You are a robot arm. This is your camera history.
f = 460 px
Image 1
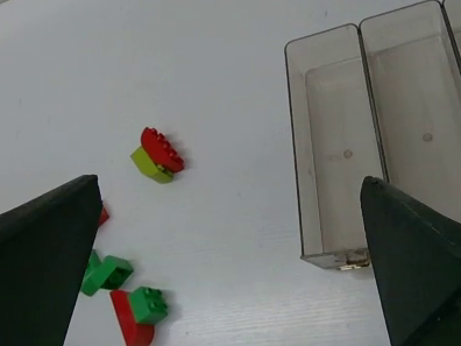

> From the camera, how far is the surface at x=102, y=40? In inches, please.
approx. 27.6 inches
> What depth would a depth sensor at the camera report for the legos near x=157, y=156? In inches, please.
approx. 21.1 inches
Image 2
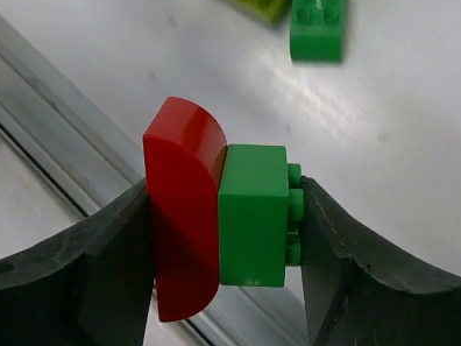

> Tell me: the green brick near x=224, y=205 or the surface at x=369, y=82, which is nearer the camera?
the green brick near x=224, y=205
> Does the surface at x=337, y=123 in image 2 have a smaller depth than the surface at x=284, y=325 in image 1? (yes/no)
yes
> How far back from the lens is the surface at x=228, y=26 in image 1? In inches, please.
approx. 23.4 inches
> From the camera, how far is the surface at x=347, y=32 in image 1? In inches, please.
approx. 17.8 inches
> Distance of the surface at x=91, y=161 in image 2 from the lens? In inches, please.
approx. 13.2 inches
